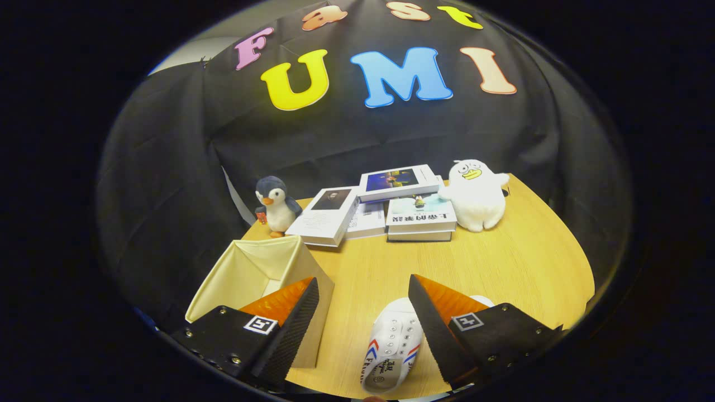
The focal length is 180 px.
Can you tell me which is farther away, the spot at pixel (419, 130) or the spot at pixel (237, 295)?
The spot at pixel (419, 130).

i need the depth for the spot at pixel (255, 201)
1026 millimeters.

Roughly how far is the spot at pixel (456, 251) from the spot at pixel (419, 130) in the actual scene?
552 millimeters.

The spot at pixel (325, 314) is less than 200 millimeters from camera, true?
Nope.

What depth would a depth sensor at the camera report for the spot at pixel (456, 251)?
382 millimeters.

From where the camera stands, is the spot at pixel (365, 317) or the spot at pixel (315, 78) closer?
The spot at pixel (365, 317).

